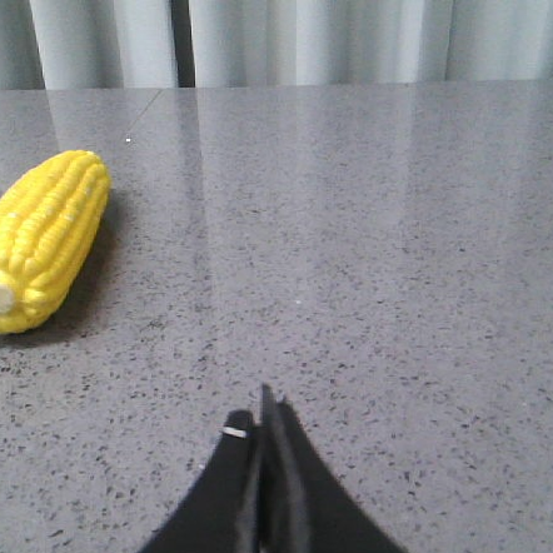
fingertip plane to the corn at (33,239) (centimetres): 15.2
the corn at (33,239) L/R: left
